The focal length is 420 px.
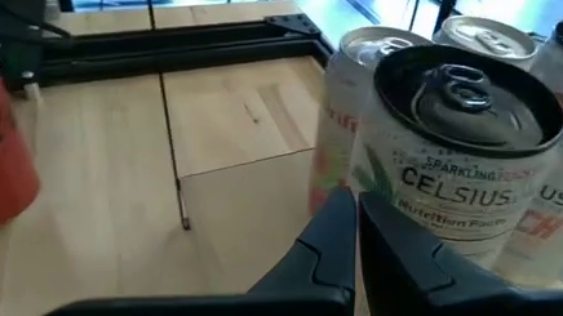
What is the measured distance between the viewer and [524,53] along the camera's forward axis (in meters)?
0.215

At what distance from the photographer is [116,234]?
32.1cm

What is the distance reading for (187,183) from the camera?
0.300 meters

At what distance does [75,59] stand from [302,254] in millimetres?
472

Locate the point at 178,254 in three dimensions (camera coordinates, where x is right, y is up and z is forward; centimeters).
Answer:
(-7.1, -6.8, 31.0)

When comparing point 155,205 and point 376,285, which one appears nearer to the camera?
point 376,285

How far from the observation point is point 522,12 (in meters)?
2.956

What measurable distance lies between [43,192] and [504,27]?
0.353 meters

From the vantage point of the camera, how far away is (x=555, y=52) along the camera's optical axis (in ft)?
0.481

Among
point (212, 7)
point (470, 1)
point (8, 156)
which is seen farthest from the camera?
point (470, 1)

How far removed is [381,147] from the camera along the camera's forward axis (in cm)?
12.5

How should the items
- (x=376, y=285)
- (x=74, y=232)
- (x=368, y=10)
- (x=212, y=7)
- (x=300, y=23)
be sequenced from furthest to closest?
(x=368, y=10) > (x=212, y=7) > (x=300, y=23) > (x=74, y=232) > (x=376, y=285)

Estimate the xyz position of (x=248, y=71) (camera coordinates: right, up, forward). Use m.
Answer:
(-0.038, 0.104, 0.503)

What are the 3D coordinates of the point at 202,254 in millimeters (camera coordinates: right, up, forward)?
(-55, -68, 310)

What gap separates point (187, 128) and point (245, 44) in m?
0.160

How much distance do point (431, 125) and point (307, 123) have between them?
32.1cm

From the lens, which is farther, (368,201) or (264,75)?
(264,75)

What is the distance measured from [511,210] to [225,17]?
1.734ft

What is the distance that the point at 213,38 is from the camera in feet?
1.741

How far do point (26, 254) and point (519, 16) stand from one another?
3.416m

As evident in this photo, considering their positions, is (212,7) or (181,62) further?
(212,7)

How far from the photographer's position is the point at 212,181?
0.992 ft

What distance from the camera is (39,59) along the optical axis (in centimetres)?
45.1
